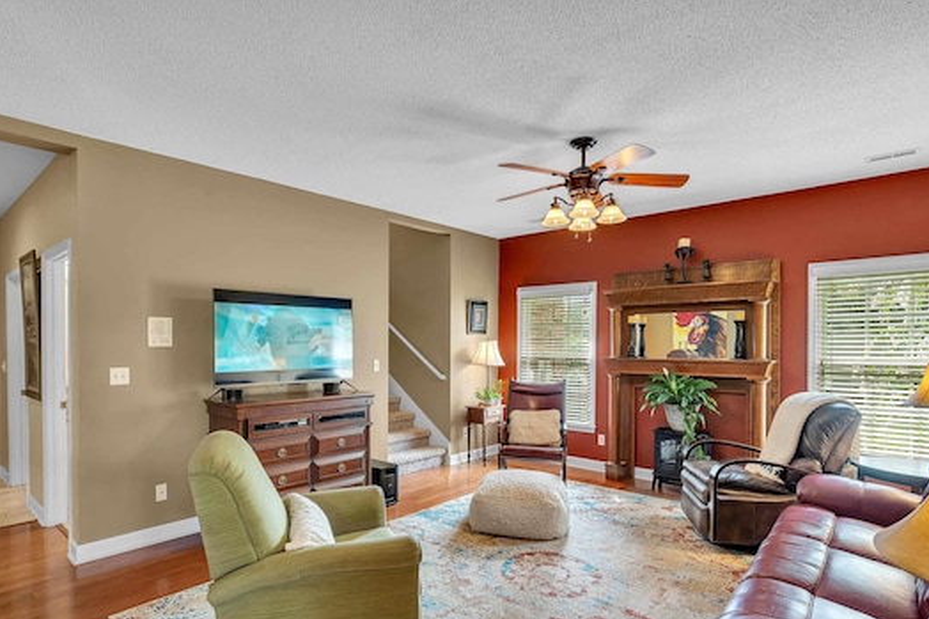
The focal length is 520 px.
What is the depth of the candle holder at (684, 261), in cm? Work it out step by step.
Edges: (684, 242), (684, 283)
Physical size ≈ 39.2 cm
Apparent size = 283 - 242 = 41 px
Depth = focal length · physical size / apparent size = 520 · 39.2 / 41 = 497.2 cm
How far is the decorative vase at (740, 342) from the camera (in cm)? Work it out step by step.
Edges: (740, 320), (740, 359)
Physical size ≈ 34.9 cm
Apparent size = 359 - 320 = 39 px
Depth = focal length · physical size / apparent size = 520 · 34.9 / 39 = 465.3 cm
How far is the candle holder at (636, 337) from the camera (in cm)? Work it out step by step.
Edges: (637, 322), (635, 357)
Physical size ≈ 36.3 cm
Apparent size = √((637 - 635)² + (357 - 322)²) = 35 px
Depth = focal length · physical size / apparent size = 520 · 36.3 / 35 = 539.3 cm
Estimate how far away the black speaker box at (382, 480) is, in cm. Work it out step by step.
Edges: (387, 461), (387, 505)
Physical size ≈ 37.3 cm
Apparent size = 505 - 461 = 44 px
Depth = focal length · physical size / apparent size = 520 · 37.3 / 44 = 440.8 cm
